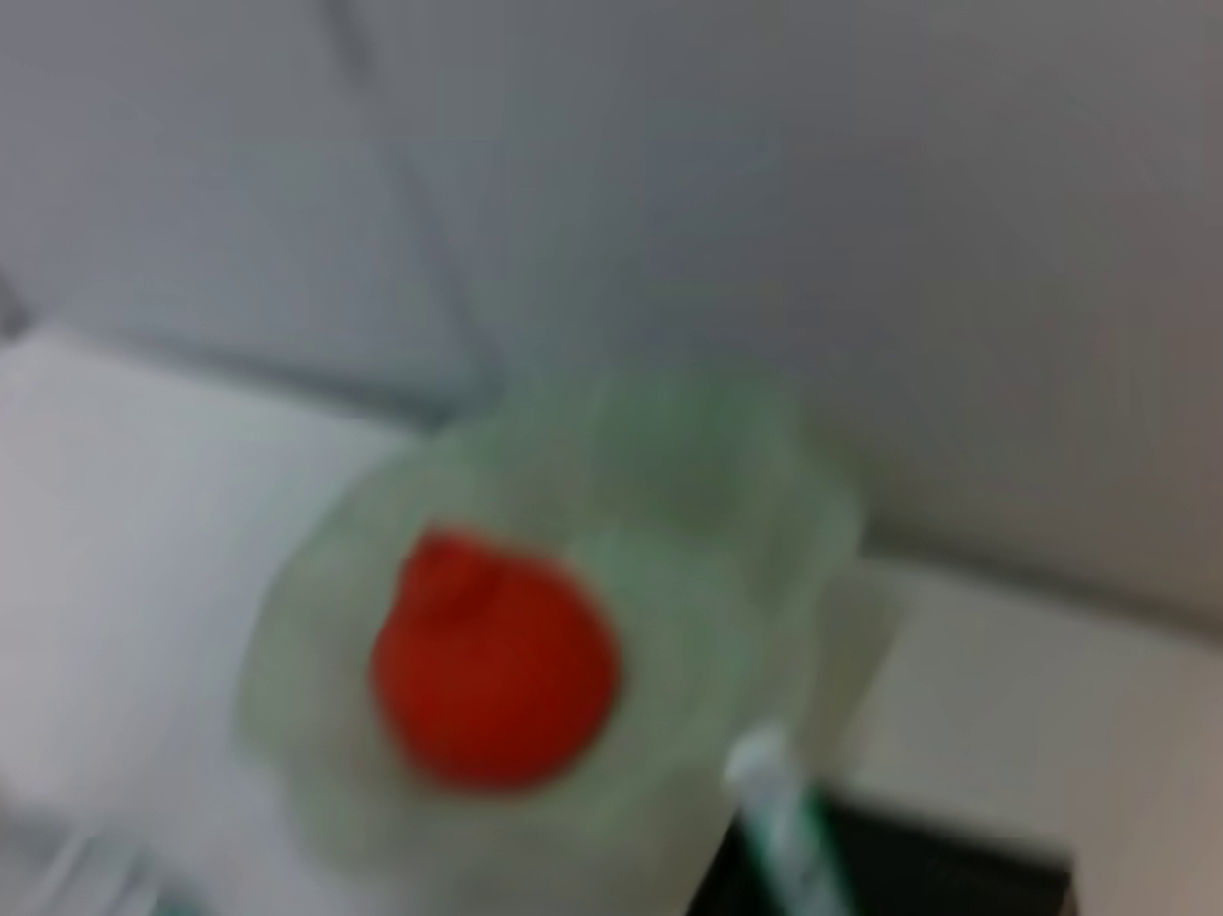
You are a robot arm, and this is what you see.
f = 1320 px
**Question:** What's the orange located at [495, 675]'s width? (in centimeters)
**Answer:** Roughly 8.2 cm.

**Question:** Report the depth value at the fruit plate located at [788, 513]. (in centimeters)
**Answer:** Close to 46.7 cm.

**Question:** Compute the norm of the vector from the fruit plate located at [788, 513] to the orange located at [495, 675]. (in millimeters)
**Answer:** Around 119 mm.

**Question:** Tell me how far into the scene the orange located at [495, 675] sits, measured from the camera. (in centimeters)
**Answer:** Somewhere near 42.6 cm.

